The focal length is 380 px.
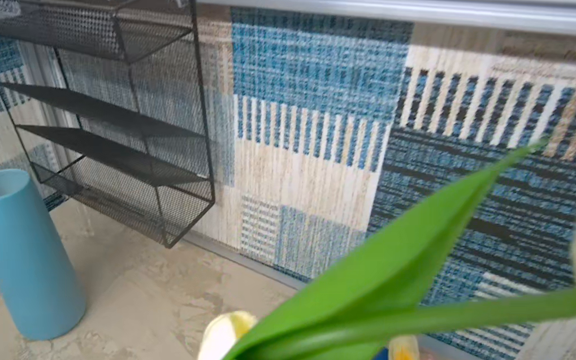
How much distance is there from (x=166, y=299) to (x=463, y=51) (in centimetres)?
46.5

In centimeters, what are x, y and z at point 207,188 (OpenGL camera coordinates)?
(-13.3, -1.4, -61.3)

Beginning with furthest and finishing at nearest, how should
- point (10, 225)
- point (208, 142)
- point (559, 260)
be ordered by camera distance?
point (208, 142) → point (559, 260) → point (10, 225)

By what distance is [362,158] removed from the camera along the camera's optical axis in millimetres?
513

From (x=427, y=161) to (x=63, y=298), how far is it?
48.6cm

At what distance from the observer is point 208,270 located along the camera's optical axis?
606 mm

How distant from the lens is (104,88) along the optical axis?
0.644 m

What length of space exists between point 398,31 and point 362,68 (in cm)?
4.8

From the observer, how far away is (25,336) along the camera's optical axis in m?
0.459

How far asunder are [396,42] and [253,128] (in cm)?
21.0

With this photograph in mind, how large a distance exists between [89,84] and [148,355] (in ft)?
1.498

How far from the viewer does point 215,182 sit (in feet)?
2.095

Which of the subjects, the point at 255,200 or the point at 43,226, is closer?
the point at 43,226

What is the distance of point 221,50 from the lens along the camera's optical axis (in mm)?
534

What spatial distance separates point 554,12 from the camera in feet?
1.118

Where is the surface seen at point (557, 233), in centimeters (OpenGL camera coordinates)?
(27.2, -5.6, -45.5)

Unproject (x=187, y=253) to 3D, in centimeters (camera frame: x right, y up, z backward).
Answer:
(-17.6, -12.0, -63.7)

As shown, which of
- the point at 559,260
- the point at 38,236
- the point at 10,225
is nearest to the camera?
the point at 10,225

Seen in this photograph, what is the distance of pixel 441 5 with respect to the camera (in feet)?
1.205

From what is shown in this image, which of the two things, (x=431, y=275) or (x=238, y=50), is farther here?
(x=238, y=50)

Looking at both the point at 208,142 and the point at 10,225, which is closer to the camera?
the point at 10,225

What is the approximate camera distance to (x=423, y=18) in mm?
369

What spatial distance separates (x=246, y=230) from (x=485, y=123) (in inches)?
14.24
